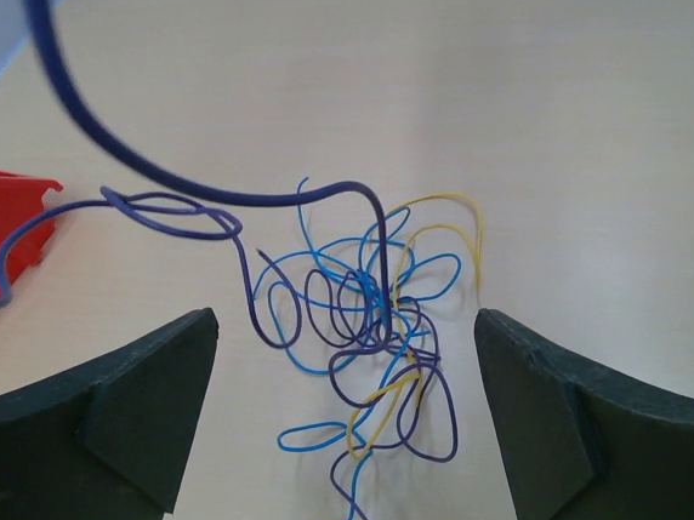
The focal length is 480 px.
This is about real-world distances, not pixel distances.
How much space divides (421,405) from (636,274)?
147 millimetres

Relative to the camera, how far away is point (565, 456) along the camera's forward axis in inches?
3.32

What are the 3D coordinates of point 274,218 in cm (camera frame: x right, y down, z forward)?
(-5.2, -3.0, 34.4)

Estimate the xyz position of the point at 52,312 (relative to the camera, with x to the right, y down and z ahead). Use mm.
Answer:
(-207, 37, 339)

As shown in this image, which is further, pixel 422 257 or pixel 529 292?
pixel 422 257

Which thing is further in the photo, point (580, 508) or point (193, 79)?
point (193, 79)

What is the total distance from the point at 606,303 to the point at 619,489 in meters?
0.225

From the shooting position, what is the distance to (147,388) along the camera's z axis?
10.5cm

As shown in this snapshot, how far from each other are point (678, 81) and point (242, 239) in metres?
0.341

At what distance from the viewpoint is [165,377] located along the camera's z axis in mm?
115

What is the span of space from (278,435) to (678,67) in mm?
387

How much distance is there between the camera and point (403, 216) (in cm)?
32.3

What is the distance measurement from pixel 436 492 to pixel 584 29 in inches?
15.00

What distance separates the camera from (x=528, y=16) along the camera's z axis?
413 millimetres

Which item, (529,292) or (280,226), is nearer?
(529,292)

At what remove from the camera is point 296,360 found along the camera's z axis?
283 mm

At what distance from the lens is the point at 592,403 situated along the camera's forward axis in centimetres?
7.5

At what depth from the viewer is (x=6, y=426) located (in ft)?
0.216

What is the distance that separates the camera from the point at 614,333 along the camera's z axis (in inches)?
10.00

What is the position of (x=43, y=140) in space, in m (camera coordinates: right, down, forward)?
(-0.283, -0.112, 0.450)

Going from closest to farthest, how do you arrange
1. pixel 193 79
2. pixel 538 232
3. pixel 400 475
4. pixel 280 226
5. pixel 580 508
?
pixel 580 508 < pixel 400 475 < pixel 538 232 < pixel 280 226 < pixel 193 79

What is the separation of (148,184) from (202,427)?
210 millimetres

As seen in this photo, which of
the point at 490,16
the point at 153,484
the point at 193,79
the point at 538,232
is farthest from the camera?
the point at 193,79
